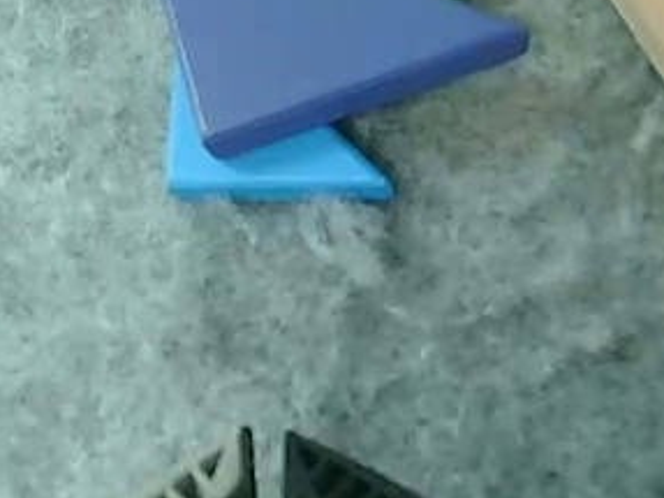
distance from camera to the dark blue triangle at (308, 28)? Around 14.3 cm.
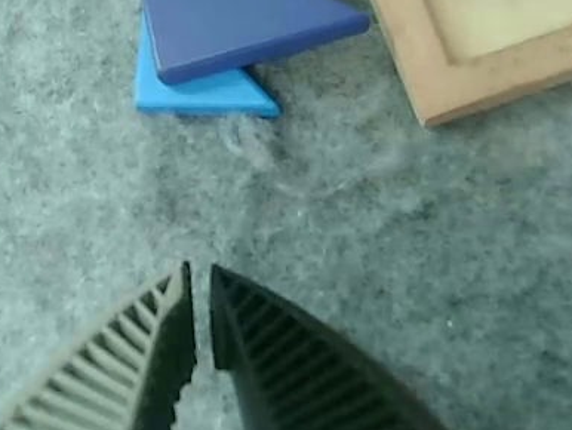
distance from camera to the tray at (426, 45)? Around 14.6 cm.
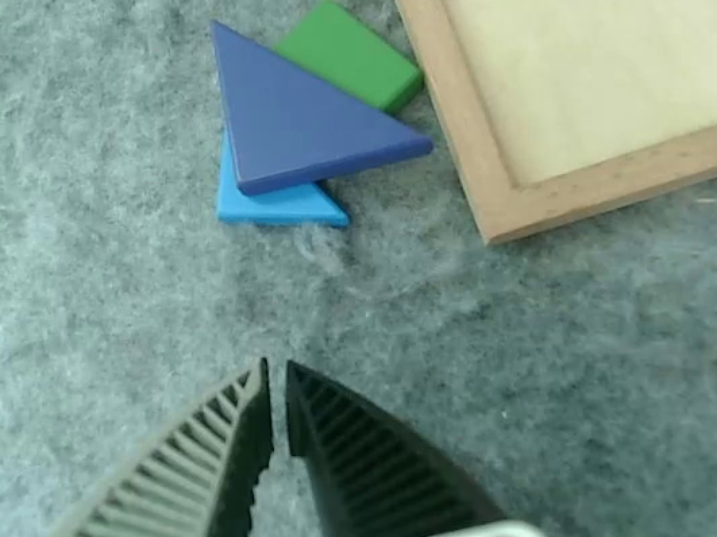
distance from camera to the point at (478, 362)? Around 14.5 cm.
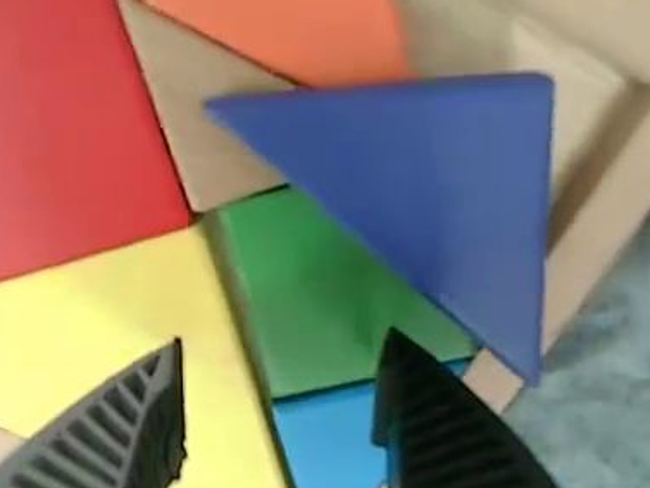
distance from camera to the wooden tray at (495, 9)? Around 10.8 cm.
